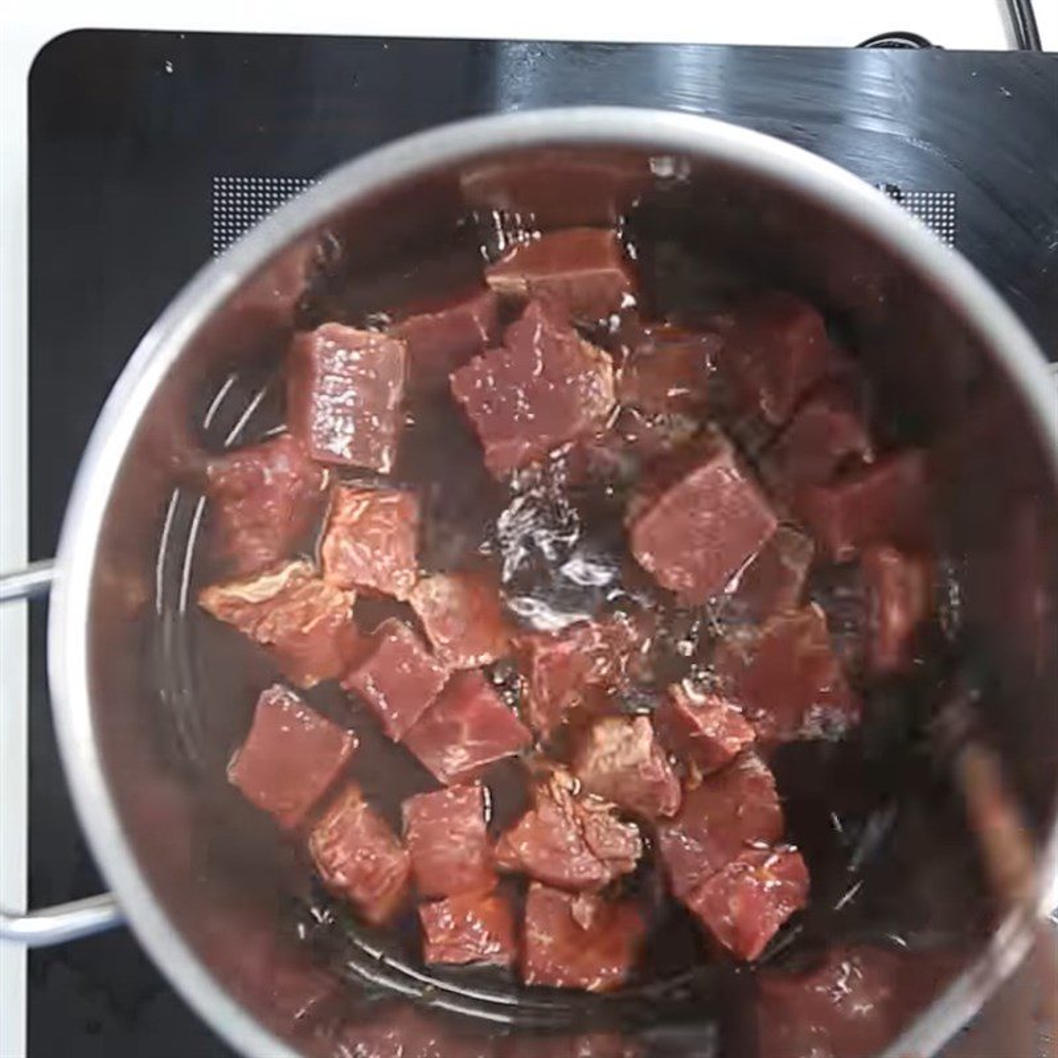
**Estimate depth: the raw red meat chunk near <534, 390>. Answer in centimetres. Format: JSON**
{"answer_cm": 47.3}

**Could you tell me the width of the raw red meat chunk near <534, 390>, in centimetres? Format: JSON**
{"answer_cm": 3.1}

